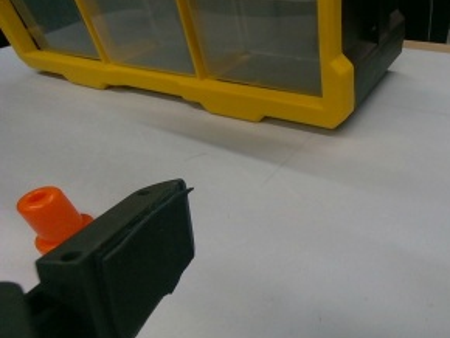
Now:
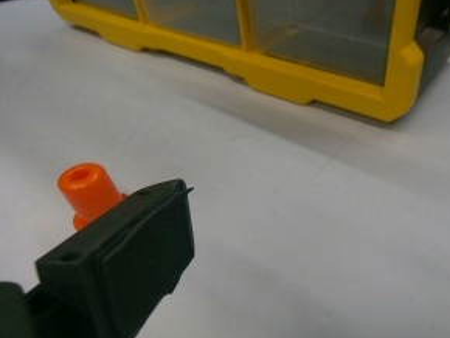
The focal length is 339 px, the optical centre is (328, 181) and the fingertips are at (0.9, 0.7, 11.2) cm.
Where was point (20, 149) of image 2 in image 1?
out of view
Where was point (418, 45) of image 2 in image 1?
[346, 57]
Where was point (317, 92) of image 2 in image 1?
[266, 108]
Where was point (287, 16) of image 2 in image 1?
[239, 44]
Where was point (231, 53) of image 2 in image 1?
[187, 82]
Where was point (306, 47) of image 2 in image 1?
[257, 70]
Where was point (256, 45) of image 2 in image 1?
[209, 72]
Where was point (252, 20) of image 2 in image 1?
[202, 51]
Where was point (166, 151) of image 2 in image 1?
[127, 175]
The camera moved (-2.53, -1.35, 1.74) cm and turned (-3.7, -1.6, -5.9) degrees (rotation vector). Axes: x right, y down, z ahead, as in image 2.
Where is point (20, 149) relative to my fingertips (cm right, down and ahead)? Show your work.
Match in image 1: out of view, so can't triangulate
Depth by eye ≈ 20.7 cm
Right of the camera ≈ -19.0 cm
Down from the camera ≈ -1.9 cm
From the fingertips = (right, down, depth) - fingertips = (-19.0, -1.9, 20.7) - (0.9, 0.7, 11.2) = (-19.9, -2.6, 9.5) cm
If I closed now, would that point be between the fingertips? no
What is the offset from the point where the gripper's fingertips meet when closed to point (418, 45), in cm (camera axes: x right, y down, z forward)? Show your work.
Match in image 1: (346, 57)
Lens distortion: small
With the camera's turn undone = (346, 57) rotated by (3.7, 1.6, 5.9) degrees = (370, 34)
Disparity in x = 370 - 418 = -48 px
Pixels from centre = 370 - 328 = 42 px
Depth = (focal length × move right - pixels from centre × move ahead) / disparity = (339 × (-2.53) - 42 × 1.74) / (-48) = (-857.67 - 73.08) / (-48) = -930.75 / (-48) = 19.4 cm
Right of the camera = (x - centre x) × depth / focal length = (418 - 328) × 19.4 / 339 = 5.2 cm
Down from the camera = (y - centre y) × depth / focal length = (45 - 181) × 19.4 / 339 = -7.8 cm
From the fingertips = (right, down, depth) - fingertips = (5.2, -7.8, 19.4) - (0.9, 0.7, 11.2) = (4.3, -8.5, 8.2) cm
If I closed now, would that point be between the fingertips? no
